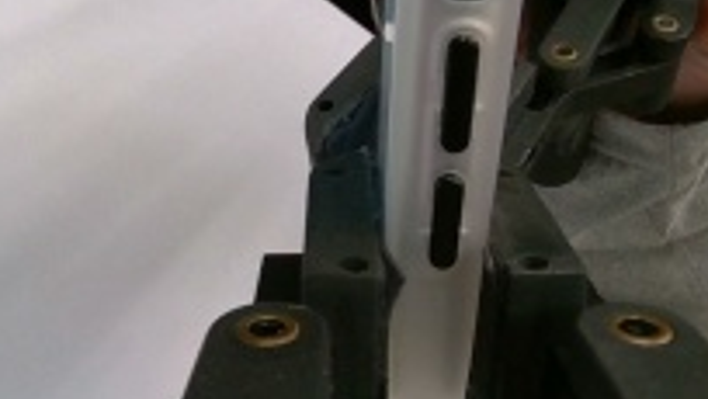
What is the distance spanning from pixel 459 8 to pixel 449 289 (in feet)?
0.108

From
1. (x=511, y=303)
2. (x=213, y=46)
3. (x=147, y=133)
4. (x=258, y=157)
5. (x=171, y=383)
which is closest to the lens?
(x=511, y=303)

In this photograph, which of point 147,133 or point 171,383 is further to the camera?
point 147,133

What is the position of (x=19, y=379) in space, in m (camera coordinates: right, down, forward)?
(-0.102, 0.055, 0.228)

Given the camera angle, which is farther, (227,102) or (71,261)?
(227,102)

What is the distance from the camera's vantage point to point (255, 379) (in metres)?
0.067

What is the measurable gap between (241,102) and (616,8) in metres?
0.261

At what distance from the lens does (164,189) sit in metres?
0.317

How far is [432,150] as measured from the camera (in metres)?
0.083

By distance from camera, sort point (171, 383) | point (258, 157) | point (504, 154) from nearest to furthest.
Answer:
1. point (504, 154)
2. point (171, 383)
3. point (258, 157)

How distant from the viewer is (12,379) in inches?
8.92

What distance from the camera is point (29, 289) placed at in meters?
0.250

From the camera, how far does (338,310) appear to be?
3.27 inches

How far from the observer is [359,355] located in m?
0.083

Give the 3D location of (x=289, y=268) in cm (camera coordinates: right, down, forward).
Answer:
(-0.8, 0.9, 9.7)

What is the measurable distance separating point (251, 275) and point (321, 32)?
232 millimetres

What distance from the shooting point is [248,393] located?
0.215 ft

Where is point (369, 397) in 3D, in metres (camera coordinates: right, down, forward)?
(0.002, 0.022, 0.084)

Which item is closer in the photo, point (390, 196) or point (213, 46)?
point (390, 196)

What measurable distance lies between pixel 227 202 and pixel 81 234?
0.240ft

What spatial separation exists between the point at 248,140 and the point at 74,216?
0.365ft

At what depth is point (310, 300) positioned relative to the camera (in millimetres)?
84

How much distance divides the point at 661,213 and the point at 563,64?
14.7 centimetres
